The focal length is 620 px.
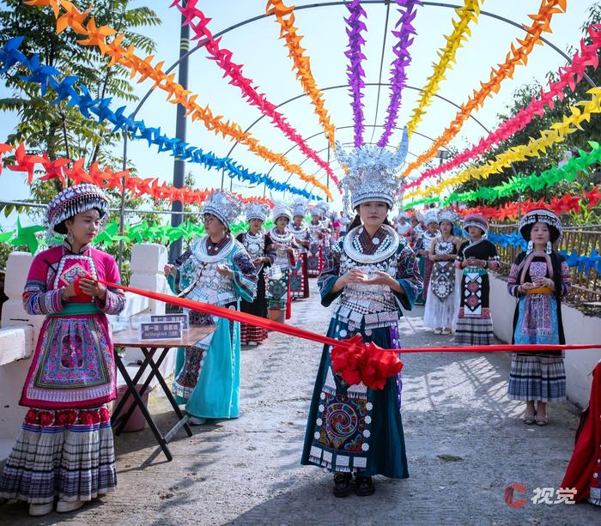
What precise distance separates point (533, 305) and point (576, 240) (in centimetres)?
200

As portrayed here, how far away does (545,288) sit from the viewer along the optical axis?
548cm

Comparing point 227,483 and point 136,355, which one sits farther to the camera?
point 136,355

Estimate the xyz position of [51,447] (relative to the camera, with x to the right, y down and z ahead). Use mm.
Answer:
(-1401, 1041, 3504)

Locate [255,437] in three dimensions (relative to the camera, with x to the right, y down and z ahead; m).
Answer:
(-0.37, 1.42, 5.08)

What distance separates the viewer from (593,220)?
36.5 feet

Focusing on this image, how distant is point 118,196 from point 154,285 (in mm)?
6408

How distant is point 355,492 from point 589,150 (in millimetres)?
9070

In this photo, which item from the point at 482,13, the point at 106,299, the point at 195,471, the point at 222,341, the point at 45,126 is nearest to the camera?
the point at 106,299

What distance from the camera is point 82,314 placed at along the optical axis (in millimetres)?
3629

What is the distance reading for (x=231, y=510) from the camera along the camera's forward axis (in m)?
3.69

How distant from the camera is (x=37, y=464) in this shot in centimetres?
348

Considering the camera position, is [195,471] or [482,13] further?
[482,13]

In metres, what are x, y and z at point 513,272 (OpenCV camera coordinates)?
(1.99, 0.09, 5.80)

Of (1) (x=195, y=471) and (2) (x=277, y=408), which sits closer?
(1) (x=195, y=471)

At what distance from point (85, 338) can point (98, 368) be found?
191 millimetres

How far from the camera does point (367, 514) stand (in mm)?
3648

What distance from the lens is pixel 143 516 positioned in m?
3.58

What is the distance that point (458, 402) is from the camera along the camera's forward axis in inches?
247

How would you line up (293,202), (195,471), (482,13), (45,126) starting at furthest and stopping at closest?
(293,202)
(45,126)
(482,13)
(195,471)

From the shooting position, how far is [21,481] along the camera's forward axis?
3506mm

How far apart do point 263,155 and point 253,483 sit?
26.0 ft

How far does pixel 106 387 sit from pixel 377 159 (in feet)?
7.25
